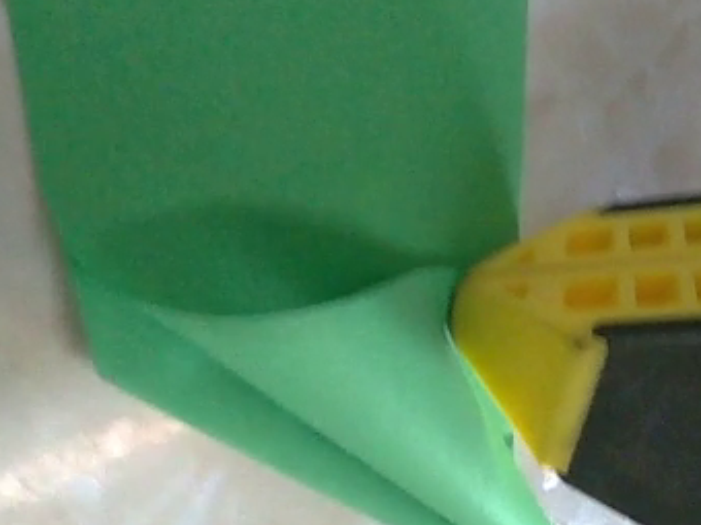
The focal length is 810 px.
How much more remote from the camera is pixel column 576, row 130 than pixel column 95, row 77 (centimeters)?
approximately 7.0 cm
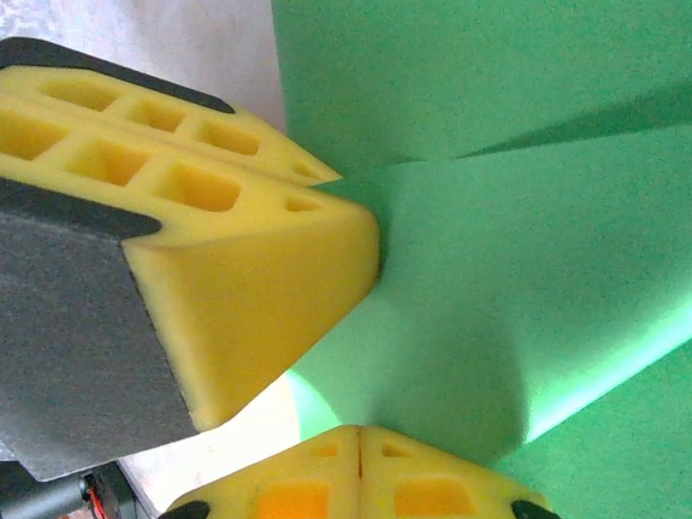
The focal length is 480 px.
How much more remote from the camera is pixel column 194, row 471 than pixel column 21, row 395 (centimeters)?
approximately 12.8 cm
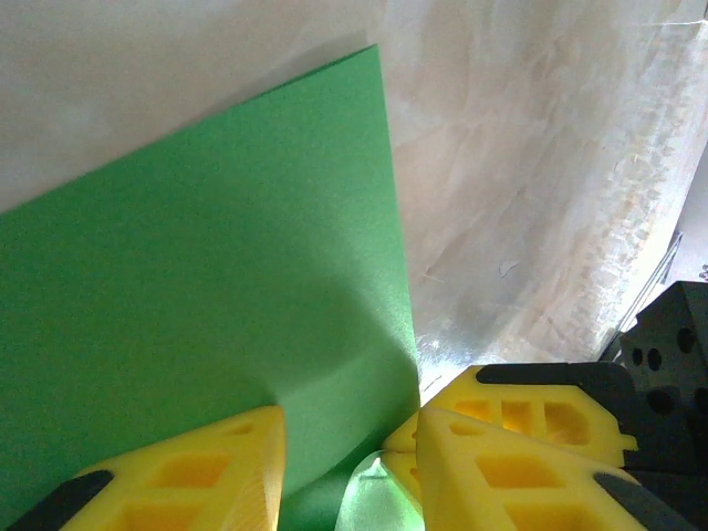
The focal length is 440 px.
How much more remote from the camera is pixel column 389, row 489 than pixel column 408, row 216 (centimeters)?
approximately 2.4 cm
